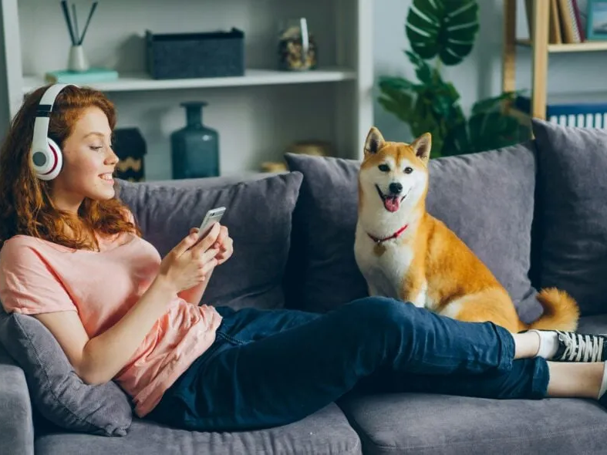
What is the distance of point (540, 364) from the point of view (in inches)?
80.3

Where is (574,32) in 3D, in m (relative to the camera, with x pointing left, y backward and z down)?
(-0.87, -3.31, -0.63)

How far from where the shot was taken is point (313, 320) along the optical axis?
2.00m

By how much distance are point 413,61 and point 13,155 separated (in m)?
1.73

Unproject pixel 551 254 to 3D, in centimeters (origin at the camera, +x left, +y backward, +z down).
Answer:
(-61, -252, 7)

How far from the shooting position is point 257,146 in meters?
3.55

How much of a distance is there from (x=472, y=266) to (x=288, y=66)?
1279 mm

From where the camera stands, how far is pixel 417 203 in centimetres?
220

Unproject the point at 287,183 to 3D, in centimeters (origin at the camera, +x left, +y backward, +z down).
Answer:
(4, -237, -10)

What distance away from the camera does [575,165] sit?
8.14ft

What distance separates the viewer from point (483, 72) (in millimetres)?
3674

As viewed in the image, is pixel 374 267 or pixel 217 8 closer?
pixel 374 267

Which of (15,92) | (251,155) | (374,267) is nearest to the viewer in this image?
(374,267)

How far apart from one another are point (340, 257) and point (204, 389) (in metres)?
0.54

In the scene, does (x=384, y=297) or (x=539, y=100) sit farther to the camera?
(x=539, y=100)

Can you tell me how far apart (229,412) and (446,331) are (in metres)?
0.44

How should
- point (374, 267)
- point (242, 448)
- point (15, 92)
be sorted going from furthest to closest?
point (15, 92)
point (374, 267)
point (242, 448)

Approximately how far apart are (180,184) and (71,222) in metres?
0.51

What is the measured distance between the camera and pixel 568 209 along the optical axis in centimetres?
249

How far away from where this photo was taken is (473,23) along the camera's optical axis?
11.1ft

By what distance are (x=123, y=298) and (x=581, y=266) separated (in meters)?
1.13

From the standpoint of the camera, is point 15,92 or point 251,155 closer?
point 15,92

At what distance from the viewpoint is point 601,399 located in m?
2.02
